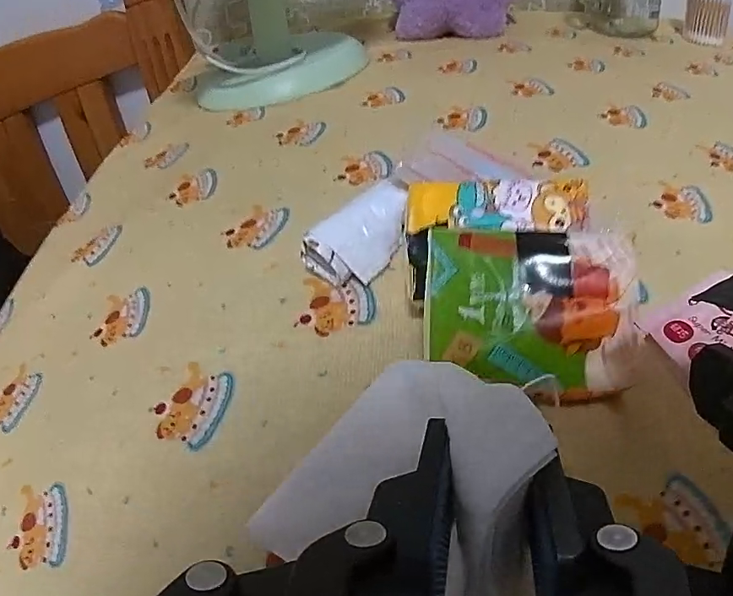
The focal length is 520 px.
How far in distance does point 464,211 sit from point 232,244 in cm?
13.7

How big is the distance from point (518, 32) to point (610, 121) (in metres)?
0.25

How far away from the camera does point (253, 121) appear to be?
40.8 cm

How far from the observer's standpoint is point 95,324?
25.3cm

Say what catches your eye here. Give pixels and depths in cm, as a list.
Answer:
- yellow cake-print cloth [276,320]: 23.0 cm

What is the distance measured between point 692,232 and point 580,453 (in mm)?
146

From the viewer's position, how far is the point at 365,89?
41.9 cm

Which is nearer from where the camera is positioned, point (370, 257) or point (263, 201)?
point (370, 257)

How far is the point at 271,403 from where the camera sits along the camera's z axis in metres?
0.20

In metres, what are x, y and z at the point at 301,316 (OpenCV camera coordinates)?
(-0.029, 0.008, 0.229)

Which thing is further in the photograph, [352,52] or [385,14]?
[385,14]

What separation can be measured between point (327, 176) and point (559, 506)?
0.27 m

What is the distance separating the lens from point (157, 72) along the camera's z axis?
60.8 centimetres

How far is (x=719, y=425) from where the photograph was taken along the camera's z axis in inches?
3.48

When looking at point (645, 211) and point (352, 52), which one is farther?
point (352, 52)

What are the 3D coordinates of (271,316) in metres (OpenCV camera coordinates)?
(-0.043, 0.008, 0.233)

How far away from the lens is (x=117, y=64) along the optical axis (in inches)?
23.65

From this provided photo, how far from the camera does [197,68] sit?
22.27 inches
